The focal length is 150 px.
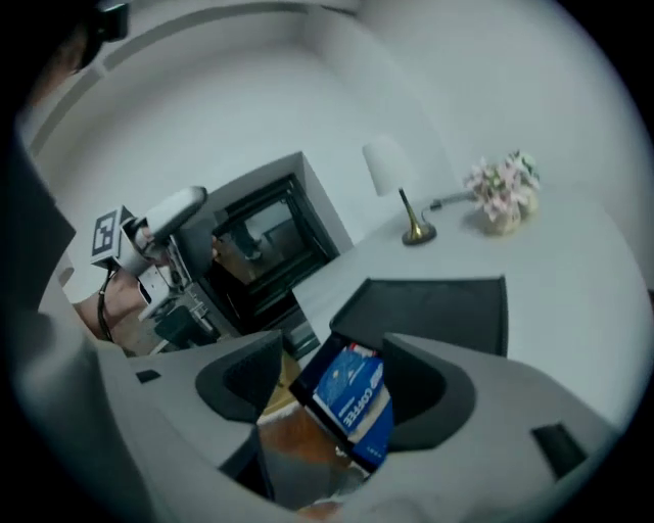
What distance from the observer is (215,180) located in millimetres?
587

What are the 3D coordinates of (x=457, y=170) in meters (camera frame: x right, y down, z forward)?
(0.711, -0.491, 0.630)

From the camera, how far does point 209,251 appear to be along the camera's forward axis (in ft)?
0.655

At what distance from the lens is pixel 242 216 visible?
90.3 centimetres

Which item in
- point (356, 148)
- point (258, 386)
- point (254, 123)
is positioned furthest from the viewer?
point (356, 148)

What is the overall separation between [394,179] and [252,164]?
656 mm

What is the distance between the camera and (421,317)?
0.588 feet

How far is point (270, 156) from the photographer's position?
26.27 inches

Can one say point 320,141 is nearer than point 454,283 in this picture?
No

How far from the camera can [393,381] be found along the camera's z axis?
70 millimetres

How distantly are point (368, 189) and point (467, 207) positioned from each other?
545mm

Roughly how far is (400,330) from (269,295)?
59.46 inches

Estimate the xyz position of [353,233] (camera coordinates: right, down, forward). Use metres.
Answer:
(0.140, -0.145, 0.859)

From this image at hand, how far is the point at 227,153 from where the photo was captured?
1.938ft

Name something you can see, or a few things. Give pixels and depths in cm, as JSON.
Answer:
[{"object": "blue packet", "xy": [356, 400], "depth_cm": 14.8}]

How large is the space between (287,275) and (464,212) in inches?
61.72

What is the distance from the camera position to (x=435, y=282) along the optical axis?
0.700ft

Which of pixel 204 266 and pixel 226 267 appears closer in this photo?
pixel 204 266
